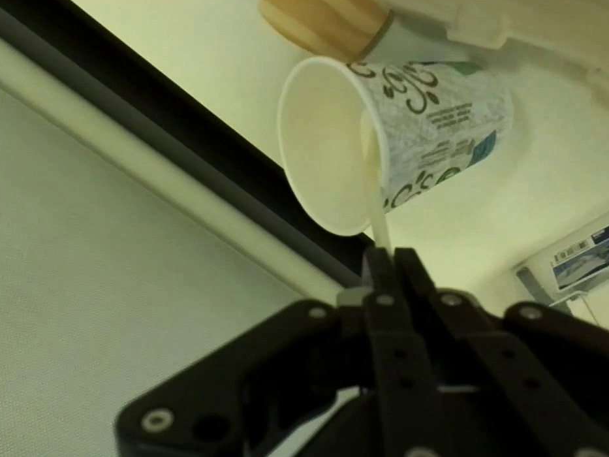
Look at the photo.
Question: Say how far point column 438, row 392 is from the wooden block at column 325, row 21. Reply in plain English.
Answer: Estimated: 10.0 in.

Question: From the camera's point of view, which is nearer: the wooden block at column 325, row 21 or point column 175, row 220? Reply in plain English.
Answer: The wooden block at column 325, row 21 is in front.

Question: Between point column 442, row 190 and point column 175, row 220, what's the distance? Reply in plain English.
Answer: Straight line: 8.0 in.

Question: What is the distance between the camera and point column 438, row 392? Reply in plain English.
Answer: Approximately 3.4 in.

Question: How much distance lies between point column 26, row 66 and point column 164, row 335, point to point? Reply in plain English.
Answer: Close to 8.7 in.

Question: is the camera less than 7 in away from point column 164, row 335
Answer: no

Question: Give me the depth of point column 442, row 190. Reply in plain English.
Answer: The depth is 14.1 in.

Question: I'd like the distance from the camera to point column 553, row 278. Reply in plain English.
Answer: Around 13.8 in.

